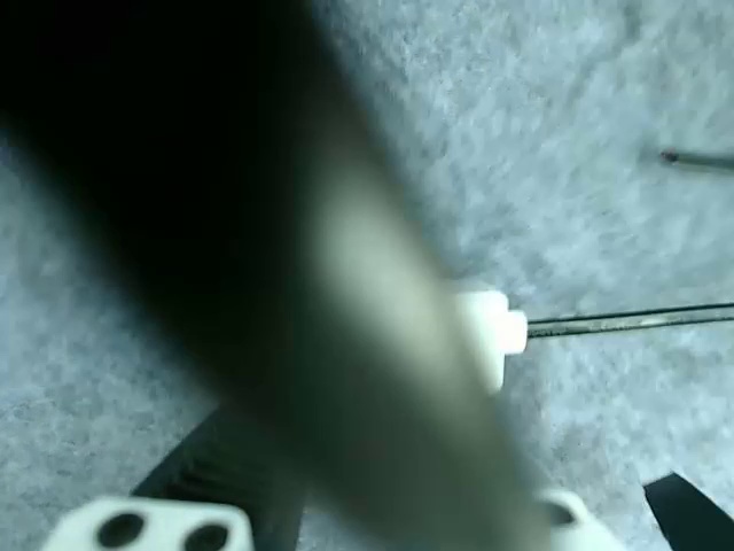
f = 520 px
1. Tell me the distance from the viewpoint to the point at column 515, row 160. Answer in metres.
Looks like 0.136 metres.
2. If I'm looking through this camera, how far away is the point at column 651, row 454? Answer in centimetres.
Around 18.9 centimetres.
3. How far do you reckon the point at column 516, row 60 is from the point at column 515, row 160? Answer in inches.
Estimated: 1.0 inches.
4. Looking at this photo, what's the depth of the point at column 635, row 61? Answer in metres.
It's about 0.132 metres away.
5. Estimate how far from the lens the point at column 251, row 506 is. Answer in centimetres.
Estimated at 8.0 centimetres.
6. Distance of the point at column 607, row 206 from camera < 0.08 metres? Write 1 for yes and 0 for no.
0
